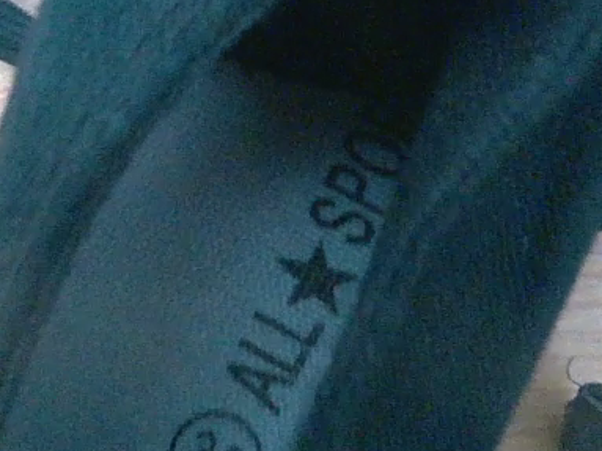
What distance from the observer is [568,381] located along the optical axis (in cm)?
10.2

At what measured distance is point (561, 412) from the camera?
4.02 inches

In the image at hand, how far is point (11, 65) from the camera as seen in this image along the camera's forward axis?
106 millimetres

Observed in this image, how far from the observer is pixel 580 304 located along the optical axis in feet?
0.334
